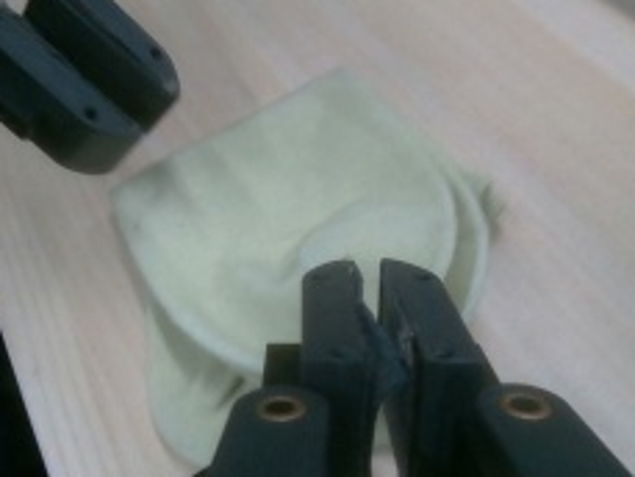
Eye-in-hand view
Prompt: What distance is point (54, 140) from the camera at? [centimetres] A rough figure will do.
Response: About 14 centimetres.

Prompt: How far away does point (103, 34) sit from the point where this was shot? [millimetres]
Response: About 146 millimetres.

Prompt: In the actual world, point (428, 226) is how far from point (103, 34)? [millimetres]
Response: About 91 millimetres.

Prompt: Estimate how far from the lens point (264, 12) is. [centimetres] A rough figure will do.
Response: About 22 centimetres.

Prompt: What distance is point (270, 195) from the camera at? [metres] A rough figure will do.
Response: About 0.17 metres.

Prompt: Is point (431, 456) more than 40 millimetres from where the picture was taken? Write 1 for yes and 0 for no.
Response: 1

